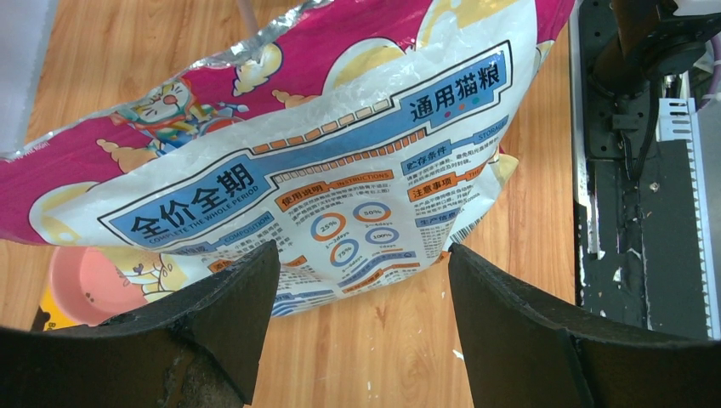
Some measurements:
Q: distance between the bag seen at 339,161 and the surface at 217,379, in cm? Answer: 12.8 cm
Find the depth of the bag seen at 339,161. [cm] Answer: 19.5 cm
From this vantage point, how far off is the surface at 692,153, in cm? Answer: 39.8 cm
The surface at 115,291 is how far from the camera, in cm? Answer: 41.3 cm
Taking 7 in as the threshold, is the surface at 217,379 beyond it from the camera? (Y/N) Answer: N
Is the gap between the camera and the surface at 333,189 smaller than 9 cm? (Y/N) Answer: N
